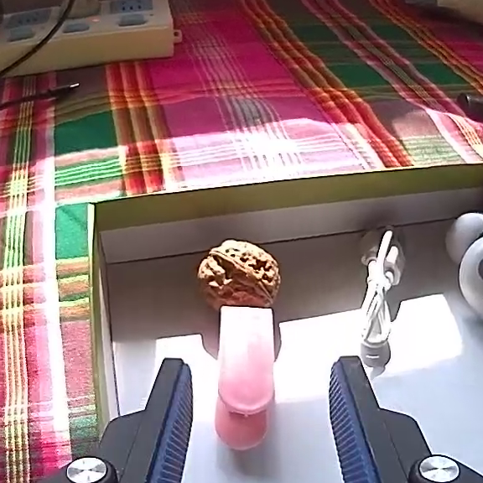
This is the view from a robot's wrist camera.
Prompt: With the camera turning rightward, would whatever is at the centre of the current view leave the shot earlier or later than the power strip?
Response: later

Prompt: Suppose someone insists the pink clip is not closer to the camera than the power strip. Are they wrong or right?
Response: wrong

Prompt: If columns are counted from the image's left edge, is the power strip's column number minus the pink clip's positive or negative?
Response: negative

